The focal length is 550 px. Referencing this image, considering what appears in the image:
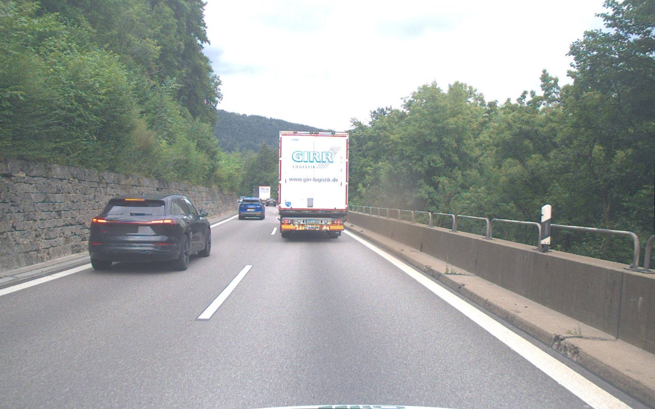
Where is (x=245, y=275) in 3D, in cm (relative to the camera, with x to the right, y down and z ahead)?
(-184, 148, 1154)

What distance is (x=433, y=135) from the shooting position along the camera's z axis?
38054mm

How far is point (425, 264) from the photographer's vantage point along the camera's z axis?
1274cm

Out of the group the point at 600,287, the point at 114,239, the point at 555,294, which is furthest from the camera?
the point at 114,239

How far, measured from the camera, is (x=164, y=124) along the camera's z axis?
30315 mm

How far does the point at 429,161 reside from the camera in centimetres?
3938

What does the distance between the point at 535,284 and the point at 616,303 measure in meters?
2.17

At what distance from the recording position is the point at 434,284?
411 inches

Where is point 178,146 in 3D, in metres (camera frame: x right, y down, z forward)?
(-8.26, -2.79, 29.51)

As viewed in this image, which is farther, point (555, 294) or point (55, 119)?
point (55, 119)

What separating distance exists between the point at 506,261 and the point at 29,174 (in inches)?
418

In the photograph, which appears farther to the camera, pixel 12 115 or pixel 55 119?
pixel 55 119

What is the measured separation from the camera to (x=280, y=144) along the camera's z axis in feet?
63.1

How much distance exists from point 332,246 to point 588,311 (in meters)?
12.9

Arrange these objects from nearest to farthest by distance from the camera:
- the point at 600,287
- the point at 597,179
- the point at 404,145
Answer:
the point at 600,287 → the point at 597,179 → the point at 404,145

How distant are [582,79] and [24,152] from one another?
14.5 metres

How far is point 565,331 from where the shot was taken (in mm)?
6153

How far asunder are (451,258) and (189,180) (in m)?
22.8

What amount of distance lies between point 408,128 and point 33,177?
3431cm

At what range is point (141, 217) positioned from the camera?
10.3 metres

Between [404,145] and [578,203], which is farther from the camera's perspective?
[404,145]

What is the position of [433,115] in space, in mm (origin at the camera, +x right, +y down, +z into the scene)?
(7225, -5904, 39594)

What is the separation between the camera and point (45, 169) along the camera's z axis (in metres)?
13.7
